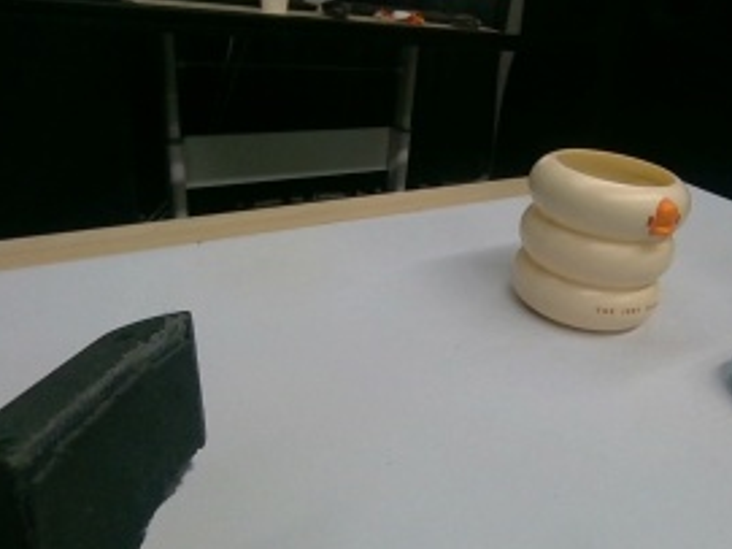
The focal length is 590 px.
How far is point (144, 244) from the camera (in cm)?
44.4
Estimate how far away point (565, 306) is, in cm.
37.7
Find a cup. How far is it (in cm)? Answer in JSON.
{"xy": [600, 239], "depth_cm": 35.4}
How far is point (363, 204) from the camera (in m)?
0.599
